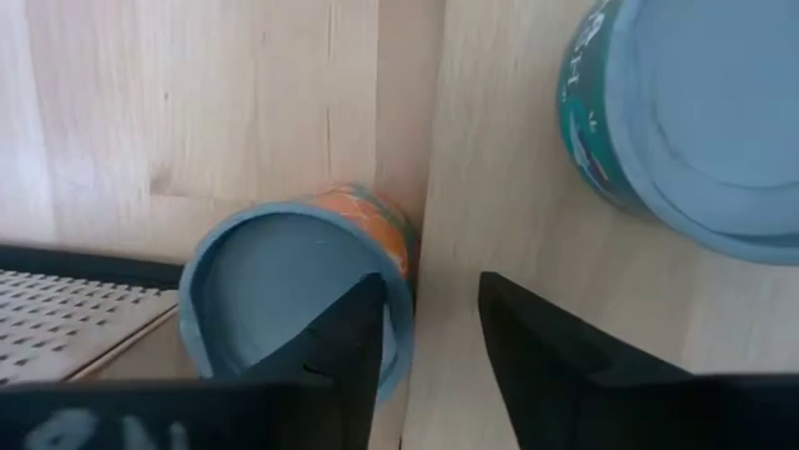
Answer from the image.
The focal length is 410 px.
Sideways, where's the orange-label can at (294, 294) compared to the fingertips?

My estimate is 4 cm to the left.

